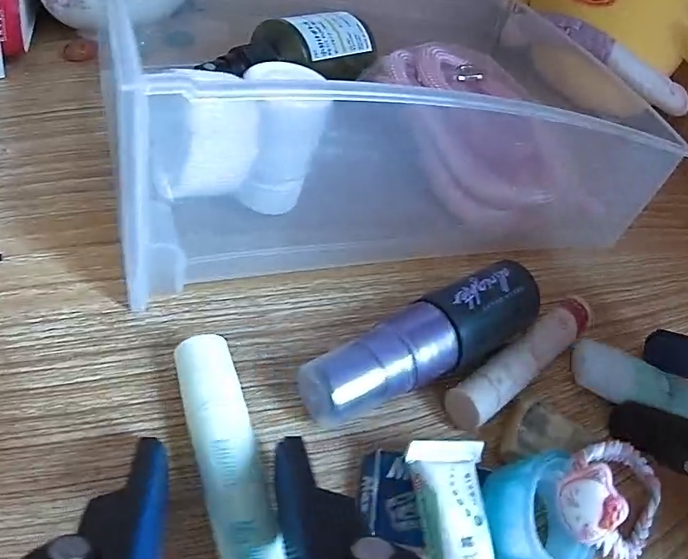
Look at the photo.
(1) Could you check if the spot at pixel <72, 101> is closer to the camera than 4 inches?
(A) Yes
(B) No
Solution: B
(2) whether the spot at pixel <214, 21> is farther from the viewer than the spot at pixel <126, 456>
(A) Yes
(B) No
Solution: A
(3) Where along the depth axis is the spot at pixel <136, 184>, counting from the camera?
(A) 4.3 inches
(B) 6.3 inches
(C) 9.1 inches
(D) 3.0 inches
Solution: A
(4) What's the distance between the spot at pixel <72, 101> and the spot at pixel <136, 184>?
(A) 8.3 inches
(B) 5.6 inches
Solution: B
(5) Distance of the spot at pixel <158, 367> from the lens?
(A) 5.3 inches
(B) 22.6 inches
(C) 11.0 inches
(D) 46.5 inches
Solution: A
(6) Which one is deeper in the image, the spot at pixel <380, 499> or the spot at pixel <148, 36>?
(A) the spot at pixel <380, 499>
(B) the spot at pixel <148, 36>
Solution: B
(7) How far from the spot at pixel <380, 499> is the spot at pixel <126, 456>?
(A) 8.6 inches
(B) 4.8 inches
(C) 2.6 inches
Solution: C
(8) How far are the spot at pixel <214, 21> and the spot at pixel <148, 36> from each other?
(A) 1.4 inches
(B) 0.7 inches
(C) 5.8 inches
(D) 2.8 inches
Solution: A
